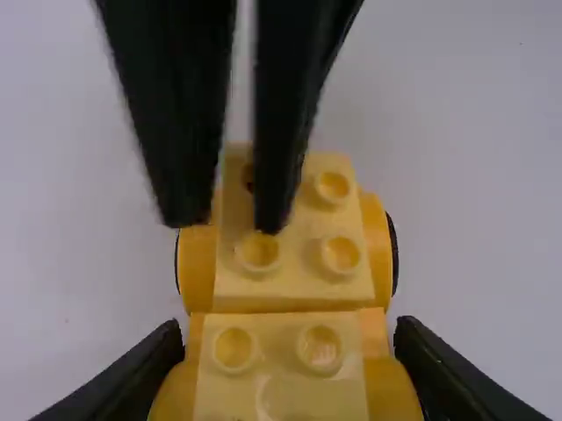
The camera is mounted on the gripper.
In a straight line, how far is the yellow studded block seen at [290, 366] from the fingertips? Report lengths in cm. 3.3 cm.
